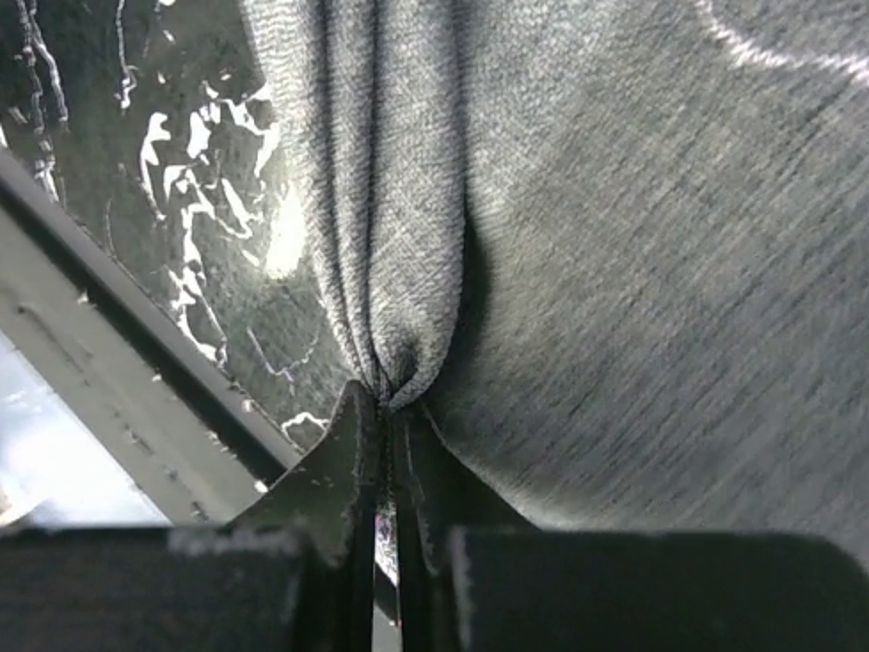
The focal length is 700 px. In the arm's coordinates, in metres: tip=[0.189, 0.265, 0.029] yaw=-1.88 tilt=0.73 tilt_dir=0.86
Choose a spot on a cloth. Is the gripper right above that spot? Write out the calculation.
Cloth: pixel (621, 130)
Going straight down, the gripper lands at: (423, 369)
Gap right in the image ≈ 0.036 m
Gap up in the image ≈ 0.064 m
Image right, in the arm's axes = (cos(yaw), sin(yaw)) = (cos(-1.88), sin(-1.88)) = (-0.304, -0.953)
Image up, in the arm's axes = (-sin(yaw), cos(yaw)) = (0.953, -0.304)
Move = gap right * image right + gap up * image up = 0.036 * (-0.304, -0.953) + 0.064 * (0.953, -0.304) = (0.050, -0.054) m
Target = tip + move = (0.189, 0.265) + (0.050, -0.054) = (0.239, 0.211) m
Length of the move = sqrt(0.050^2 + (-0.054)^2) = 0.074 m
Lined up (within 0.02 m)? 0.074 >= 0.02, so no
